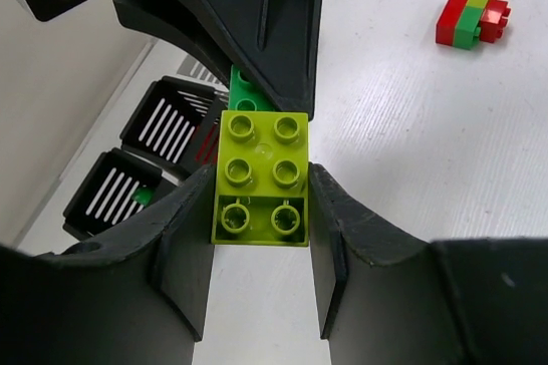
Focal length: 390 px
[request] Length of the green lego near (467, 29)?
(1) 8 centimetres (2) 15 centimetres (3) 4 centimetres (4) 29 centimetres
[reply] (3) 4 centimetres
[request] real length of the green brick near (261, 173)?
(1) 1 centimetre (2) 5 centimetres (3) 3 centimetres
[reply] (2) 5 centimetres
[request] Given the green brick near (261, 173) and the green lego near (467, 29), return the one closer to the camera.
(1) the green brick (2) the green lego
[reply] (1) the green brick
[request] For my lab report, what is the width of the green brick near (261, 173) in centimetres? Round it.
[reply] 3 centimetres.
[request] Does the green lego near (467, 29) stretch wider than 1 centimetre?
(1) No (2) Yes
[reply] (2) Yes
